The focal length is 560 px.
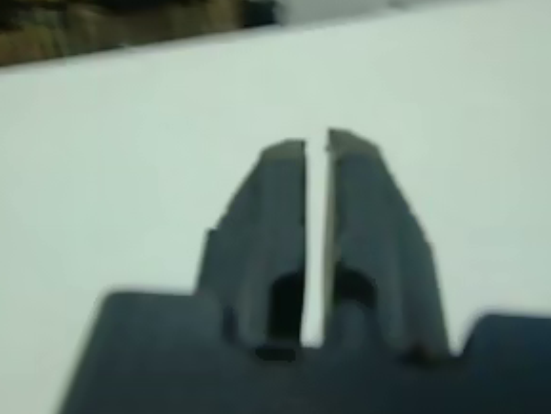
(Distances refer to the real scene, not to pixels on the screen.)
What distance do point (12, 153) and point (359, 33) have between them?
0.399 metres

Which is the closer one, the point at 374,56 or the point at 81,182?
the point at 81,182

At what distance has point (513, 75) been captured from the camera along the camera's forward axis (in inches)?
20.47

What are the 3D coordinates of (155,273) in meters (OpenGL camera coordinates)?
(-0.064, -0.035, -0.304)

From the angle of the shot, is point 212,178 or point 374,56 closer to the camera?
point 212,178

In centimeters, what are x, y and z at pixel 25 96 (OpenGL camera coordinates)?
(-22.2, 9.9, -51.5)

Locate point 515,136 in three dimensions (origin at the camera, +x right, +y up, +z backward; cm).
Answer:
(18.3, 5.4, -41.8)

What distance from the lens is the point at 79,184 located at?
38.4 centimetres

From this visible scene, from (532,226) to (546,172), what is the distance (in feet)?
0.227

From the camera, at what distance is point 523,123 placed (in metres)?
0.435

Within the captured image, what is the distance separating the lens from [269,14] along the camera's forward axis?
7.558ft

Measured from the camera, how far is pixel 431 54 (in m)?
0.577

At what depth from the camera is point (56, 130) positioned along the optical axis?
0.451m

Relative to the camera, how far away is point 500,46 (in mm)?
590

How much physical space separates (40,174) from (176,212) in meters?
0.112

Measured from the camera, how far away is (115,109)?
0.482 meters

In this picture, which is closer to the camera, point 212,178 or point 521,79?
point 212,178

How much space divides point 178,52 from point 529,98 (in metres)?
0.354

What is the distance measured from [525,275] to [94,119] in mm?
348

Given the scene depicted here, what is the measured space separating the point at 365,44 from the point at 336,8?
2.031 metres

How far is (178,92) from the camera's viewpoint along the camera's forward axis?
1.670 ft
